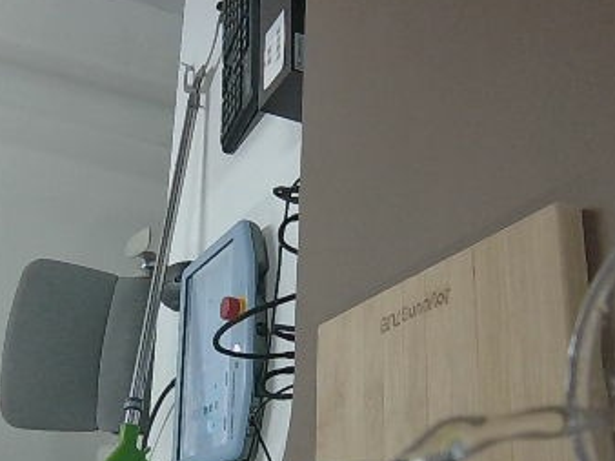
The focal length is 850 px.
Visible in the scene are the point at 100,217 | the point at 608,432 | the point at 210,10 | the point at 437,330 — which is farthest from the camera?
the point at 100,217

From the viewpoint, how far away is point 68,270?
2128 millimetres

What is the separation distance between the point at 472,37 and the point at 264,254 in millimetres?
511

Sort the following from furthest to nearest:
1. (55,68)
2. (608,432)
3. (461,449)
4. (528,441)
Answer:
(55,68), (461,449), (528,441), (608,432)

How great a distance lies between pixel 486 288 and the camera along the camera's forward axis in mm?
468

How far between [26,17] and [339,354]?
201.4 cm

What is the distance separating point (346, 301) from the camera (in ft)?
2.068

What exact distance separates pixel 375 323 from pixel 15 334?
5.520ft

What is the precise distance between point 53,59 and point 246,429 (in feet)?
5.935

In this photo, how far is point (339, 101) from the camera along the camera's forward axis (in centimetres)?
72.2

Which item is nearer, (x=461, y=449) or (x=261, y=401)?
(x=461, y=449)

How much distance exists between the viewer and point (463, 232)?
1.730ft

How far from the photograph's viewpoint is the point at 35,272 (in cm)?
209.0

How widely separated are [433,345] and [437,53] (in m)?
0.212

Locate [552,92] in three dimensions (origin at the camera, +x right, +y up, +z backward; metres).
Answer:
(0.132, 0.074, -0.486)

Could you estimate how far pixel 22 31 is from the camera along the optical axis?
2.361m

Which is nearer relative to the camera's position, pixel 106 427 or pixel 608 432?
pixel 608 432

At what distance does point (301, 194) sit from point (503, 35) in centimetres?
25.3

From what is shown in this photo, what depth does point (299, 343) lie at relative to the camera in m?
0.682

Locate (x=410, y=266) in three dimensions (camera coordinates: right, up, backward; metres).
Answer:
(0.067, -0.024, -0.568)

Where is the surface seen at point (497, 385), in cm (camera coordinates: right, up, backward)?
(9.7, -8.0, -44.2)

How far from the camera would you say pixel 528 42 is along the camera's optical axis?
1.689 feet

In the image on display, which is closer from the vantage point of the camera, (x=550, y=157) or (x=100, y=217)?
(x=550, y=157)
